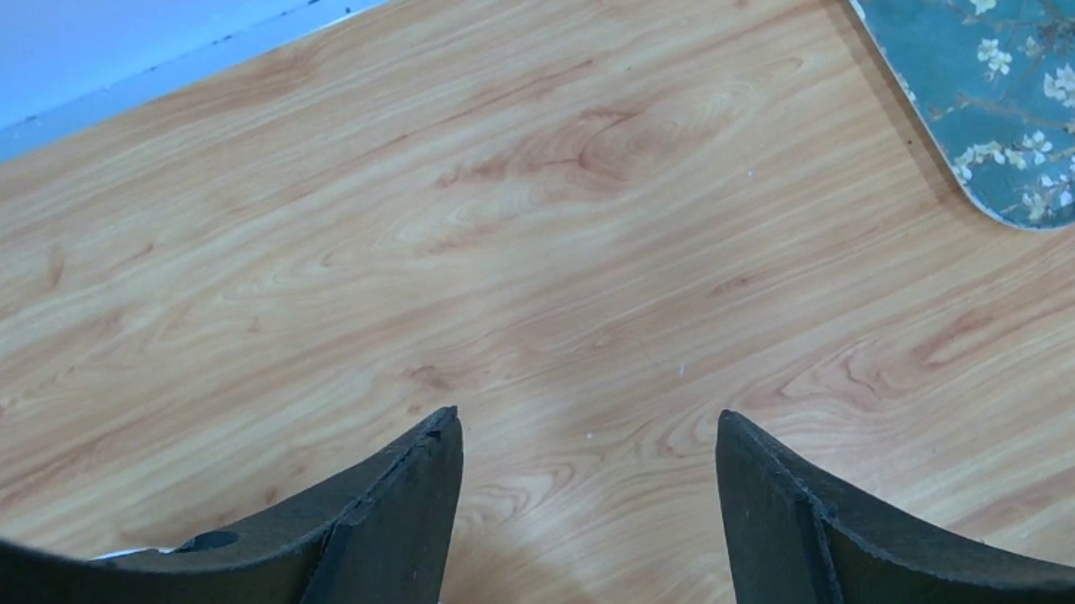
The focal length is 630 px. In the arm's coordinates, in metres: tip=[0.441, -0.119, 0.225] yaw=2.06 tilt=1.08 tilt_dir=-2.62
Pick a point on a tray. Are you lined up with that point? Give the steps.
Tray: pixel (1046, 77)
Spot straight below the gripper: (614, 450)
Offset right in the picture ≈ 0.258 m
Offset up in the picture ≈ 0.219 m
Picture right, in the arm's axes = (cos(yaw), sin(yaw)) = (cos(2.06), sin(2.06)) = (-0.470, 0.883)
Picture up, in the arm's axes = (-sin(yaw), cos(yaw)) = (-0.883, -0.470)
Move = offset right · picture right + offset up · picture up = 0.258 · (-0.470, 0.883) + 0.219 · (-0.883, -0.470) = (-0.315, 0.125) m
New position = tip + move = (0.441, -0.119) + (-0.315, 0.125) = (0.126, 0.006) m
Length of the move = √((-0.315)² + 0.125²) = 0.339 m
Lined up (within 0.02 m)? 0.339 ≥ 0.02, so no
